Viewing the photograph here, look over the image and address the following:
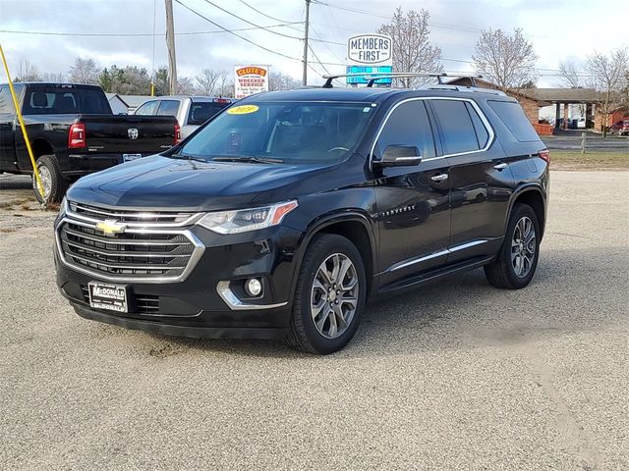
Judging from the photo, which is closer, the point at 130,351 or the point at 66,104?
the point at 130,351

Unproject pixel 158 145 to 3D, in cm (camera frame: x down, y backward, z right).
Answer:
(-145, -1220, -251)

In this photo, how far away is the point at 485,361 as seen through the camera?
5129 mm

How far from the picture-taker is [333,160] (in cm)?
545

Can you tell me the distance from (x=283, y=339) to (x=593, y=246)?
6.10 meters

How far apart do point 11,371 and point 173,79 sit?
2168cm

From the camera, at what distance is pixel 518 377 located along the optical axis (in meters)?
4.84

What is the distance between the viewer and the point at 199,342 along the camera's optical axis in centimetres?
536

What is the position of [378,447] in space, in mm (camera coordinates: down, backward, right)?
(1066, -3793, 322)

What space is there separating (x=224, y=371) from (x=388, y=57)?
24.9 meters

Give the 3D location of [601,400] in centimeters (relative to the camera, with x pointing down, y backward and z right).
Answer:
(98, -447, 170)

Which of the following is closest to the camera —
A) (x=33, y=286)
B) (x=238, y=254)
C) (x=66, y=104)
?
(x=238, y=254)

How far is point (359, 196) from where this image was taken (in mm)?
5312

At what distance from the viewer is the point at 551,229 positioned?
11.2m

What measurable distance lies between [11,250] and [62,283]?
4115 millimetres

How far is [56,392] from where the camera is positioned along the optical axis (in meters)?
4.46

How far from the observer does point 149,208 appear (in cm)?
470

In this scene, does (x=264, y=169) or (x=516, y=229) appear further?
(x=516, y=229)

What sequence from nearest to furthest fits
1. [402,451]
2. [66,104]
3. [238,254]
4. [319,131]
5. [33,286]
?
[402,451], [238,254], [319,131], [33,286], [66,104]

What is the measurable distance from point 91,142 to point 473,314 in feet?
23.9

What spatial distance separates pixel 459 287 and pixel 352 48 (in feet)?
73.5

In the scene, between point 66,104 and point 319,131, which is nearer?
point 319,131

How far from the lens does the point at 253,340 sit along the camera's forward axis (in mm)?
5441
